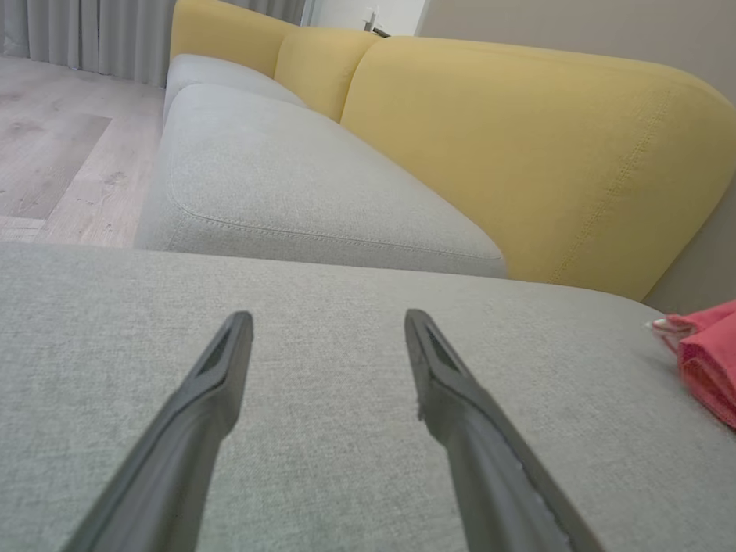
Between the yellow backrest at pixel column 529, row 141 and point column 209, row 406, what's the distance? 30.9 inches
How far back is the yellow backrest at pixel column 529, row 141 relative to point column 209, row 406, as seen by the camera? 26.1 inches
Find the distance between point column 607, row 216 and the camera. 25.2 inches
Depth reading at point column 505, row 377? 9.4 inches
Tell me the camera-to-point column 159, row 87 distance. 111.0 inches
